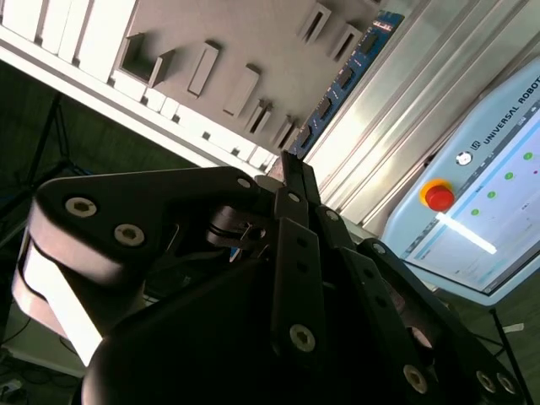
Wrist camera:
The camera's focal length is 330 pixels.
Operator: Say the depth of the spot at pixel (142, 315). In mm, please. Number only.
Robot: 62
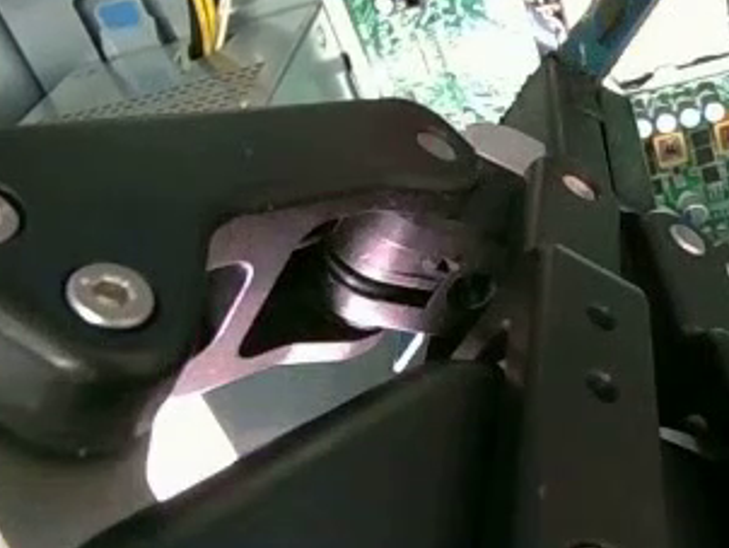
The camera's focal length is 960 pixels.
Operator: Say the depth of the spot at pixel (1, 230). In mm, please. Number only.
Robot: 77
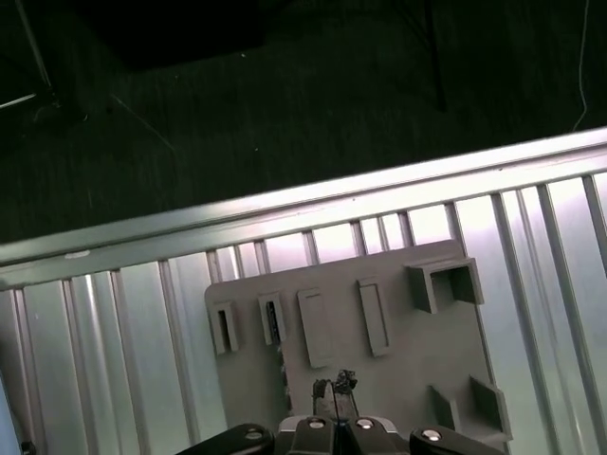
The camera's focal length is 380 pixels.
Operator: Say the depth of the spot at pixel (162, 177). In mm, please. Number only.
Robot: 1112
